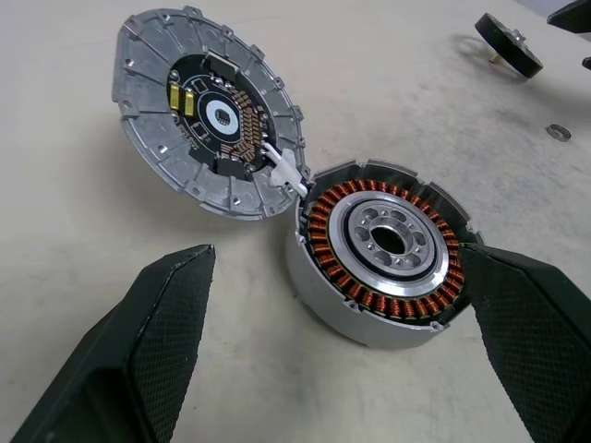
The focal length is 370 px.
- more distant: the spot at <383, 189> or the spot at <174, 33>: spot at <383, 189>
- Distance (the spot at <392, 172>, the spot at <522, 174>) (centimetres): 14
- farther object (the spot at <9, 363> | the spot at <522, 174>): spot at <522, 174>
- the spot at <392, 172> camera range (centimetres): 19
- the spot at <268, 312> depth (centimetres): 15
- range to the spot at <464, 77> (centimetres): 34
